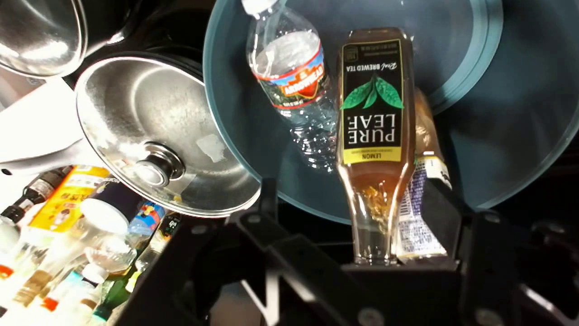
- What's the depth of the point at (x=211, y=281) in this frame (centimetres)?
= 11.4
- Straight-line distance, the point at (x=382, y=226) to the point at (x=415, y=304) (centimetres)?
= 14.2
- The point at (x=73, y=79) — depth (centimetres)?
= 48.3
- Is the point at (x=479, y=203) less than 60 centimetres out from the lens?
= yes
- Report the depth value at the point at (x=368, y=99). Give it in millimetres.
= 234
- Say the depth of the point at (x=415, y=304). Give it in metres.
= 0.084
